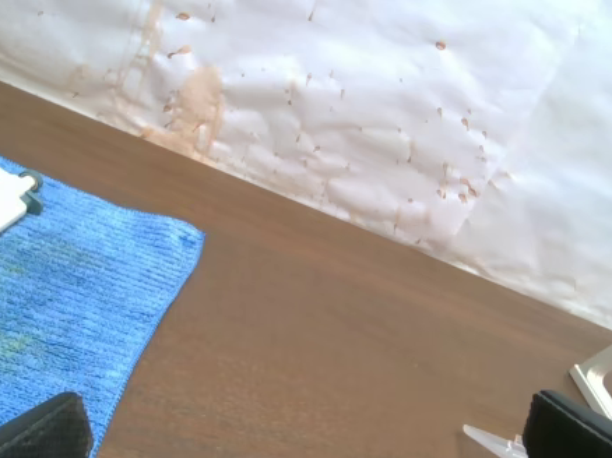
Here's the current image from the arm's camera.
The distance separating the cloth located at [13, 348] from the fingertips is 0.245 m.
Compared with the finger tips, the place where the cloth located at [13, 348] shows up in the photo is higher.
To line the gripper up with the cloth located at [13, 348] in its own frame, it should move 0.180 m left and 0.098 m down.
